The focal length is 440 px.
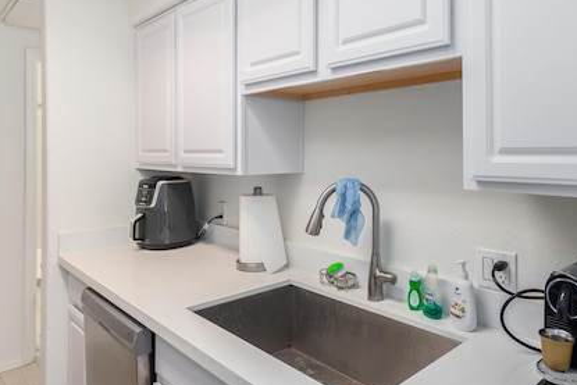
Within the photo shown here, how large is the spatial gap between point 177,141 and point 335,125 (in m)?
0.77

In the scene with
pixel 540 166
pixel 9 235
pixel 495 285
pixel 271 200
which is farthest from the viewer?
pixel 9 235

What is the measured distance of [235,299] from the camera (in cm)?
159

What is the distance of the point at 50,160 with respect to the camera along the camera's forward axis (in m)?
2.25

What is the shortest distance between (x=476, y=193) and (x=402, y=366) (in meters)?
0.55

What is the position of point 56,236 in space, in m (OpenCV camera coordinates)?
(-1.08, 0.20, 2.30)

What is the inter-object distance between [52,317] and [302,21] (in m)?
1.86

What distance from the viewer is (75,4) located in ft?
7.38

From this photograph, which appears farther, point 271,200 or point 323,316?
point 271,200

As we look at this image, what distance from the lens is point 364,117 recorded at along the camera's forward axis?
157cm

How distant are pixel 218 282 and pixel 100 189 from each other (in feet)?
3.39

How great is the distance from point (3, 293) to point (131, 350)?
202 centimetres

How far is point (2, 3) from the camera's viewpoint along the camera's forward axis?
2573 millimetres

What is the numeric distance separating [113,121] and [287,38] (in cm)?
135

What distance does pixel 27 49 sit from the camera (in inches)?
118

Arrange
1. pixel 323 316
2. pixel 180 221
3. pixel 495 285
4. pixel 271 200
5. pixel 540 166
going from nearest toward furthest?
pixel 540 166 → pixel 495 285 → pixel 323 316 → pixel 271 200 → pixel 180 221

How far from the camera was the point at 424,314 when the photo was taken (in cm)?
129

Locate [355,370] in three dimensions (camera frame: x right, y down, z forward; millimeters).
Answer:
(222, 569, 1455)

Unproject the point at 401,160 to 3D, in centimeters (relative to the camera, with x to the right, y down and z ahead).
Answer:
(38, -11, 145)

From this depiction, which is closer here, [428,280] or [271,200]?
[428,280]

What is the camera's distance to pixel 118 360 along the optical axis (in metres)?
1.63

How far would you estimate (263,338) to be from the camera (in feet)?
5.40

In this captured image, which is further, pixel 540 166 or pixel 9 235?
pixel 9 235
